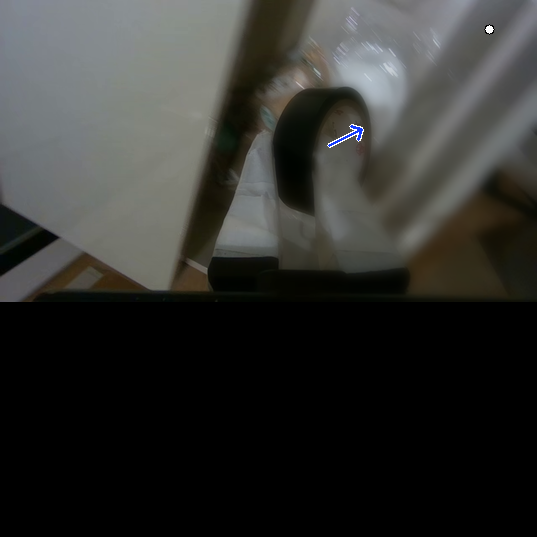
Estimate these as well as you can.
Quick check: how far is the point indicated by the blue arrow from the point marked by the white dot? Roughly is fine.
~28 centimeters
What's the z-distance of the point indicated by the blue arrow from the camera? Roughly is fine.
~17 centimeters
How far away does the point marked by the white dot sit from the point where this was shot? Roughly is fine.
~32 centimeters
